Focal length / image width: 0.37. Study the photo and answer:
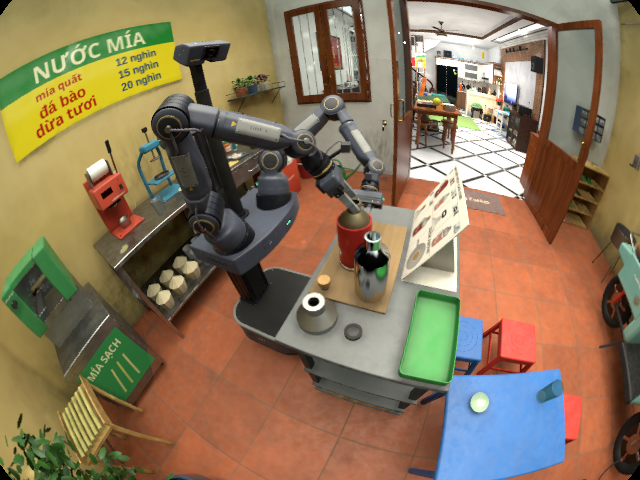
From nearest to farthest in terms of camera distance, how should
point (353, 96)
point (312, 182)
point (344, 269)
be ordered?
1. point (344, 269)
2. point (353, 96)
3. point (312, 182)

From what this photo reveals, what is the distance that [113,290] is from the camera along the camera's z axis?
4.344 feet

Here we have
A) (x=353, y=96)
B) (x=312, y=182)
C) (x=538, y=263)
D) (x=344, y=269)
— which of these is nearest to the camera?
(x=344, y=269)

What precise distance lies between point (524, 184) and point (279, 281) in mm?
3468

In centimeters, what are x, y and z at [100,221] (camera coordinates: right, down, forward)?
(-158.5, -13.4, 117.3)

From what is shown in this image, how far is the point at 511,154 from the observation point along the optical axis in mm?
3413

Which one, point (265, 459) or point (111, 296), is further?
point (111, 296)

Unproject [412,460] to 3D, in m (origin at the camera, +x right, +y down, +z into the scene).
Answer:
(0.455, 1.084, 0.730)

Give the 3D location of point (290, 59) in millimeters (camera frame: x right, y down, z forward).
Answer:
(-375, -2296, 2368)

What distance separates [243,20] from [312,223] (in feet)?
8.29

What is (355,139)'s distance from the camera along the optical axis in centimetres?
82.0

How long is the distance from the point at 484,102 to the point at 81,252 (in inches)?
382.42

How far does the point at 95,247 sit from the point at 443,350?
197.2cm

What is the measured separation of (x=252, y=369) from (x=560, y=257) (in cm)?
286.3

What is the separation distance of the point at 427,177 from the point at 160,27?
3.37 m

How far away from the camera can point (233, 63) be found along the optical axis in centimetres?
190.5

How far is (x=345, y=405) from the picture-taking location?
3.383ft

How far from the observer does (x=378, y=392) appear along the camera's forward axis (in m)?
0.74

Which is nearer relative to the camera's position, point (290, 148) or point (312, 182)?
point (290, 148)

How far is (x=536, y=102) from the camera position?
2834 mm

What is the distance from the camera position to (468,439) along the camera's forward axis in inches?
18.91

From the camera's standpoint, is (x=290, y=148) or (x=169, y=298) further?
(x=169, y=298)

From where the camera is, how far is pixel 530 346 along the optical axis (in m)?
0.81
